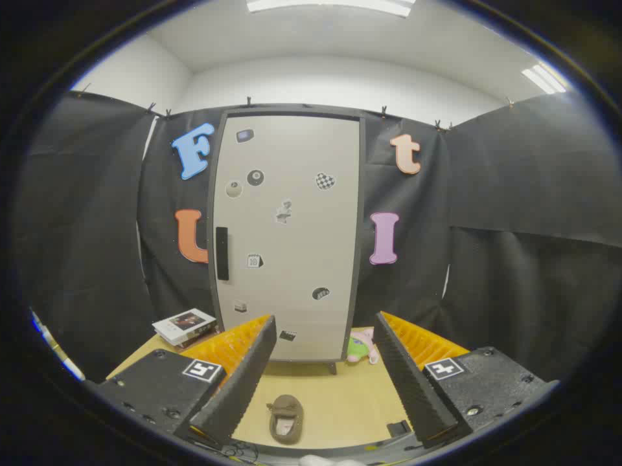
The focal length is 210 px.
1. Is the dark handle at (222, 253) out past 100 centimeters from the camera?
No
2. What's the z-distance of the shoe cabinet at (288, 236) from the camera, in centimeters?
51 centimeters or so.
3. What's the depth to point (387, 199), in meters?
The depth is 1.11 meters.
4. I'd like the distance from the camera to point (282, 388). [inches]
Looks like 21 inches.
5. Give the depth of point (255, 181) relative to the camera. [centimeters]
49 centimeters, roughly.
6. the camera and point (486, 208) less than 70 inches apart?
Yes
